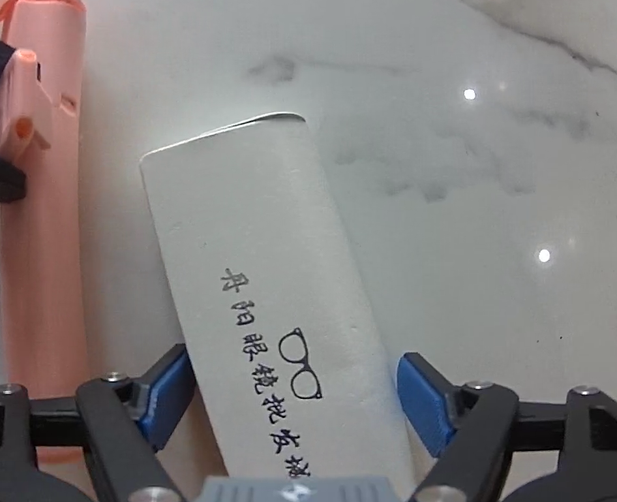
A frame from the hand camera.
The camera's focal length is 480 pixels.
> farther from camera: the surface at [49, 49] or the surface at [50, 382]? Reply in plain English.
Probably the surface at [49, 49].
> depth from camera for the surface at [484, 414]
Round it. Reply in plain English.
Roughly 0.08 m.
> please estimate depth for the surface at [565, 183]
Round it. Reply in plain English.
0.21 m, roughly.
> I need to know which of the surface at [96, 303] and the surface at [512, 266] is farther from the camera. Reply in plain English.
The surface at [512, 266] is the farther one.
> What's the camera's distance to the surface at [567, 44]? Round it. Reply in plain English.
It's 0.23 m away.
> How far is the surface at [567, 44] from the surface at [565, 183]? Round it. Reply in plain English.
0.09 m
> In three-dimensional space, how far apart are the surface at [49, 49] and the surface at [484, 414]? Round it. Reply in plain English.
About 0.18 m, straight-line.
